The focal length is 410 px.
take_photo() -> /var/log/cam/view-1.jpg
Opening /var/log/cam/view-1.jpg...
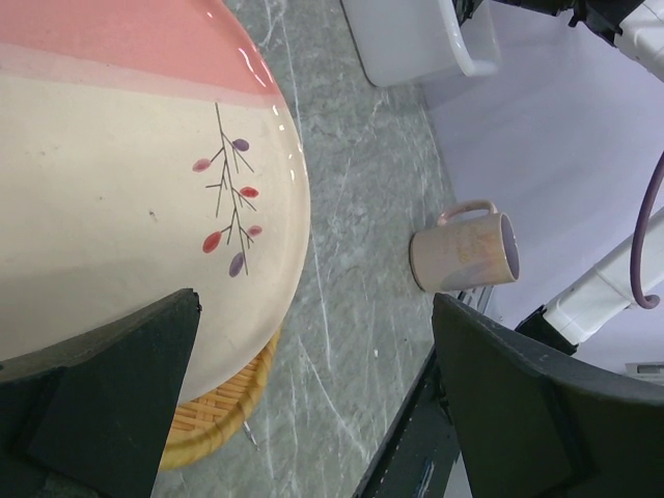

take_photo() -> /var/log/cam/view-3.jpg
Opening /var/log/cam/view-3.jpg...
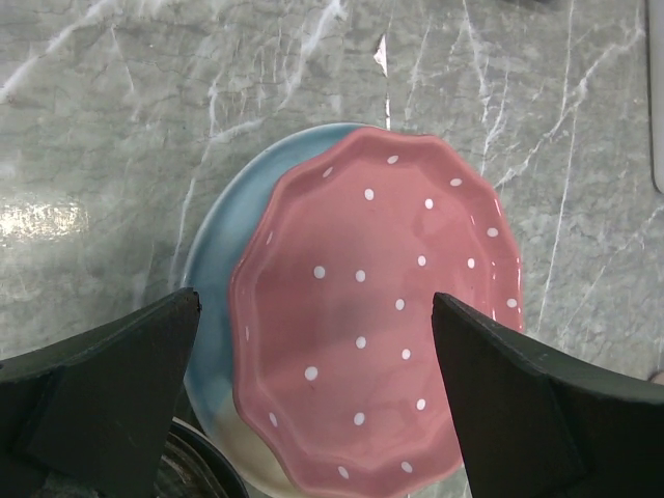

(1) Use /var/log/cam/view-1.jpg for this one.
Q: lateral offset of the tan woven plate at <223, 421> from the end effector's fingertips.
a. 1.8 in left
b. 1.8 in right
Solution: a
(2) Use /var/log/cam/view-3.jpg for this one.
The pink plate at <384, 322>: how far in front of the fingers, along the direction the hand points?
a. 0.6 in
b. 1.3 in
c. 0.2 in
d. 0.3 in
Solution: b
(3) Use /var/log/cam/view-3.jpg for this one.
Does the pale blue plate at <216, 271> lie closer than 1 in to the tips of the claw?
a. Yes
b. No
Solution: b
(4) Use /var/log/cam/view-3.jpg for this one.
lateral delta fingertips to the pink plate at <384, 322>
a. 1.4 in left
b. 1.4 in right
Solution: b
